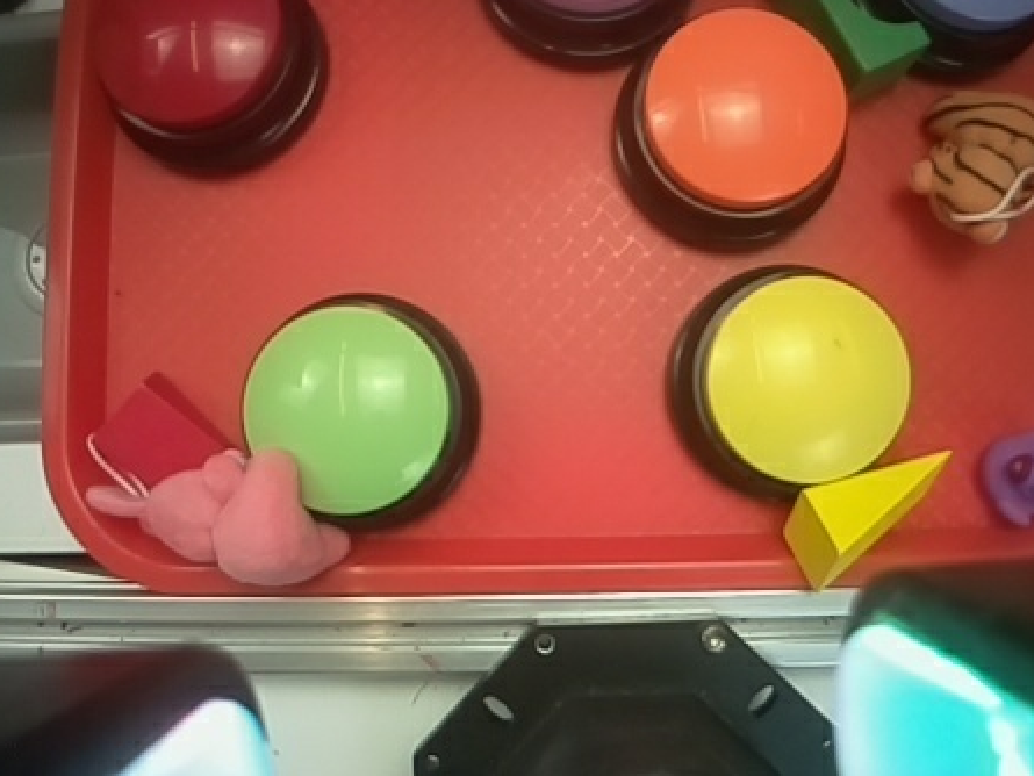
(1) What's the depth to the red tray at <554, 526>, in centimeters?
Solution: ~30 cm
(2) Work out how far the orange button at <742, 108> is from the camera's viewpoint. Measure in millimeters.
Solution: ~264 mm
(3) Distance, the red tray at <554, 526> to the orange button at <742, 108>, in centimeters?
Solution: ~17 cm
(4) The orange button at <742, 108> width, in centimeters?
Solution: ~8 cm
